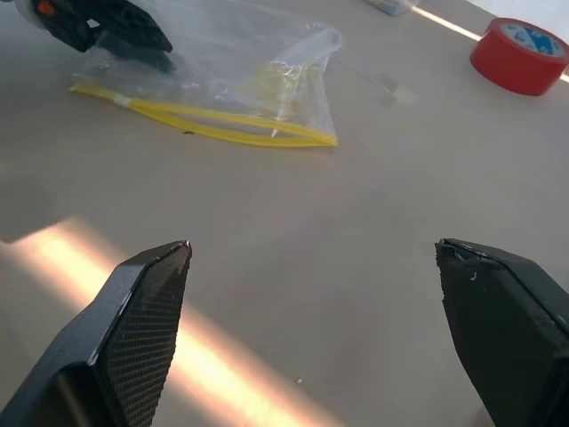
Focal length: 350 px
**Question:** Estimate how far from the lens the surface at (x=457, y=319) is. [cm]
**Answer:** About 8 cm

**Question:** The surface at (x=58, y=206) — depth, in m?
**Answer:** About 0.20 m

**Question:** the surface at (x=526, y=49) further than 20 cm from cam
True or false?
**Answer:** True

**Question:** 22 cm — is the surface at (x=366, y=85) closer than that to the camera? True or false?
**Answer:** False

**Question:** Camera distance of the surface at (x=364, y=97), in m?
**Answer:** About 0.35 m

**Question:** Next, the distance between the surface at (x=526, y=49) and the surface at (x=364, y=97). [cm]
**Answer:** About 25 cm

